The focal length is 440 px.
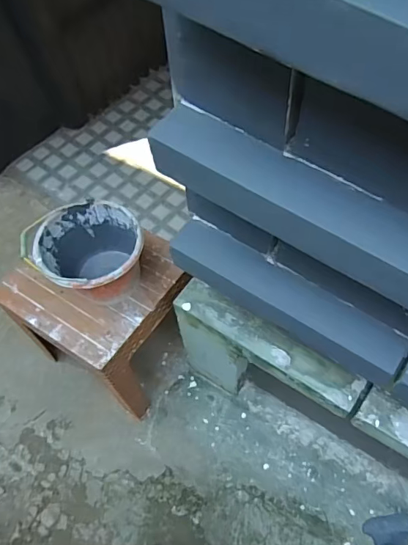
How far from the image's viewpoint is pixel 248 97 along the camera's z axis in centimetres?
66.9

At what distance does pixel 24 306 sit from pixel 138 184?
1.01 meters

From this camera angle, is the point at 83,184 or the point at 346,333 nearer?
the point at 346,333

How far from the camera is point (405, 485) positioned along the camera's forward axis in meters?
1.33

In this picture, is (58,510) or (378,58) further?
(58,510)

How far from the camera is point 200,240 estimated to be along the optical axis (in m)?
0.98

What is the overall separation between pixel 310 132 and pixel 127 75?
2117mm

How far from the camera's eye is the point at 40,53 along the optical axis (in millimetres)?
2194

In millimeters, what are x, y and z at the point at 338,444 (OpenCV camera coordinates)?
(472, 609, 1424)

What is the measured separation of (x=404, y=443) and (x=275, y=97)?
2.671 feet

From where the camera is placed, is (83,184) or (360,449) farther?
(83,184)

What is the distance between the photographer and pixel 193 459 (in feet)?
4.80

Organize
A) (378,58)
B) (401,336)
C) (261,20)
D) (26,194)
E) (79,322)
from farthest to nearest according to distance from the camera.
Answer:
(26,194), (79,322), (401,336), (261,20), (378,58)

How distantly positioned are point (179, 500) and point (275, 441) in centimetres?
38.5

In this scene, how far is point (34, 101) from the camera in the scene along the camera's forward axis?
7.945ft

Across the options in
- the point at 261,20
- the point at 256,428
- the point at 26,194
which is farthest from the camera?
the point at 26,194

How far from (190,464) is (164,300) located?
0.60 meters

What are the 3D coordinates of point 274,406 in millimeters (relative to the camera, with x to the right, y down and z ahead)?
(256, 491, 1507)

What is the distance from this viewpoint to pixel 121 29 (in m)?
2.37

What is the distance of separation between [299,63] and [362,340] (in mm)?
577

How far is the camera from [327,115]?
60.4 centimetres

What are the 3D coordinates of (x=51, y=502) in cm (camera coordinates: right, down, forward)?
(-51.8, 79.1, 145.4)

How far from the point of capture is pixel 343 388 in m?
1.04
